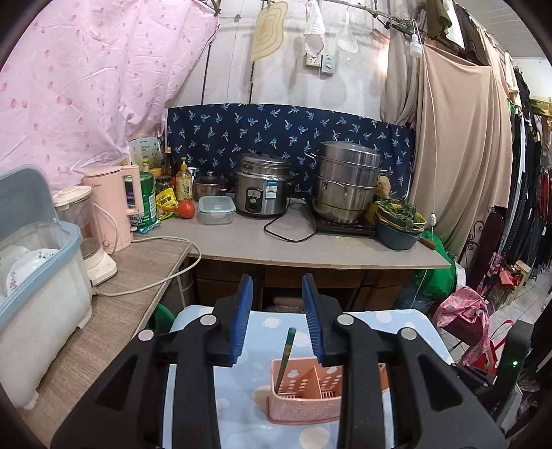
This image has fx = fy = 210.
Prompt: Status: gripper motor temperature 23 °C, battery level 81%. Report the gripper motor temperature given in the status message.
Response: The gripper motor temperature is 23 °C.

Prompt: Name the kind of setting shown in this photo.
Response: A cluttered home kitchen

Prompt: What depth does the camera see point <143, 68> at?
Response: ~60.8 centimeters

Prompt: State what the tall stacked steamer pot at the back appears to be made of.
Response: Shiny metal, likely steel

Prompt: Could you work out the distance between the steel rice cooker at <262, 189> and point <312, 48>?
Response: ~75.6 centimeters

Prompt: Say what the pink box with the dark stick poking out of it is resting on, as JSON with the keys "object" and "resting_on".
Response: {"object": "pink box", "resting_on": "table with a patterned light-coloured cover"}

